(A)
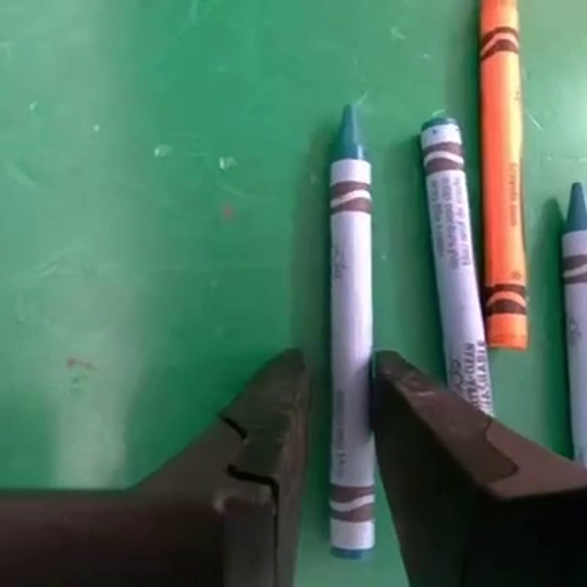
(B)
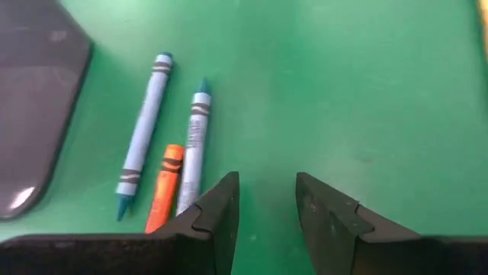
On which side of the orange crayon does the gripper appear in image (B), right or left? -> Right
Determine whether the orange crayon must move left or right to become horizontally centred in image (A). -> Left
